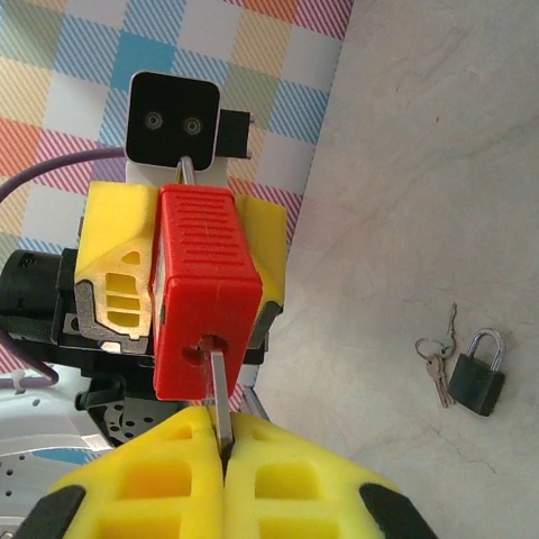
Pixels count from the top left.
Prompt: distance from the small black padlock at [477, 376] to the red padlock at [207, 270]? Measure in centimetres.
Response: Around 25.2 cm.

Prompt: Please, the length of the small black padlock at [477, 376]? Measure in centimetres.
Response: Around 5.1 cm.

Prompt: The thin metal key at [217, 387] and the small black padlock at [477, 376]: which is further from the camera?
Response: The small black padlock.

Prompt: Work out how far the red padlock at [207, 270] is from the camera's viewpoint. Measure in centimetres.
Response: Around 9.1 cm.

